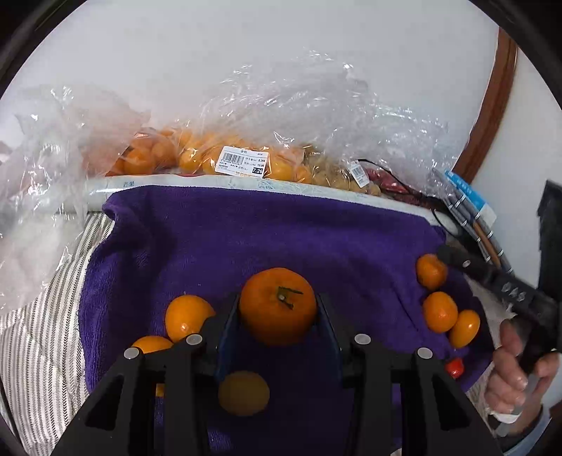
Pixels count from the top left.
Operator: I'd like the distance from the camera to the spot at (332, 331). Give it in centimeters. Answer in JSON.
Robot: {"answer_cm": 8.4}
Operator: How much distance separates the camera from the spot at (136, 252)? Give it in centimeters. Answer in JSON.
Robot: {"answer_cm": 12.0}
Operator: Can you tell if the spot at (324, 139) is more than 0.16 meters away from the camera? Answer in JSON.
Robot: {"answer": true}
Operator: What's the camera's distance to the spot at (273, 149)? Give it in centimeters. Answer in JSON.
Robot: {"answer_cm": 24.4}
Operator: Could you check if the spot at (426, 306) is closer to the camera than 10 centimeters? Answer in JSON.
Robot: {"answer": false}
